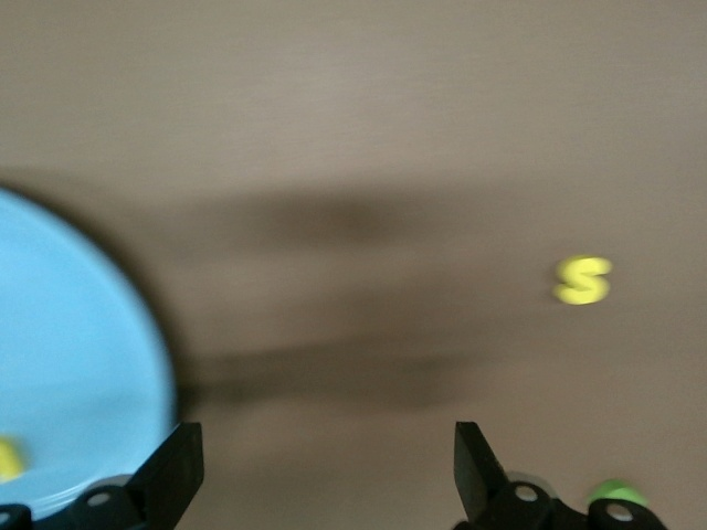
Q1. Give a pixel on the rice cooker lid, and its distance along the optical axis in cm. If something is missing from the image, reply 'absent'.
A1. absent

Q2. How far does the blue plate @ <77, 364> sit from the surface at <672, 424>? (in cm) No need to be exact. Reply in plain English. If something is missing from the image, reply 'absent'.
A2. The real-world distance between the surface at <672, 424> and the blue plate @ <77, 364> is approximately 33 cm.

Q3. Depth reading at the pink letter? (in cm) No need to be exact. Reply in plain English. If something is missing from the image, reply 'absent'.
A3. absent

